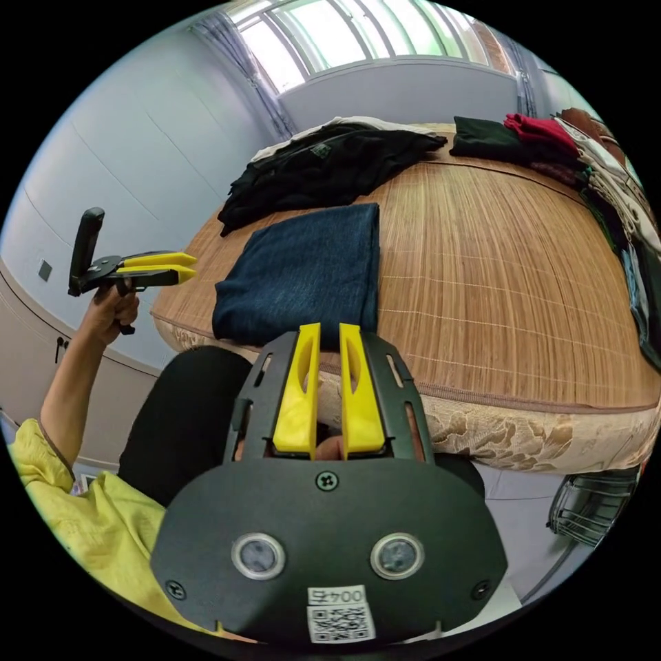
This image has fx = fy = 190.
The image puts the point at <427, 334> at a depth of 330 mm.
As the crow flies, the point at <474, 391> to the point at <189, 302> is 1016 mm.
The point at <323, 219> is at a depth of 451 mm.
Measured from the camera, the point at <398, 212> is 497 mm away.
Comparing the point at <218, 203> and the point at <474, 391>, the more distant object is the point at <218, 203>.
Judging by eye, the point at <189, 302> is 731 mm from the camera.
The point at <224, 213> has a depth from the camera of 842 mm.
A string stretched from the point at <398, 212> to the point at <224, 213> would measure 906 mm.
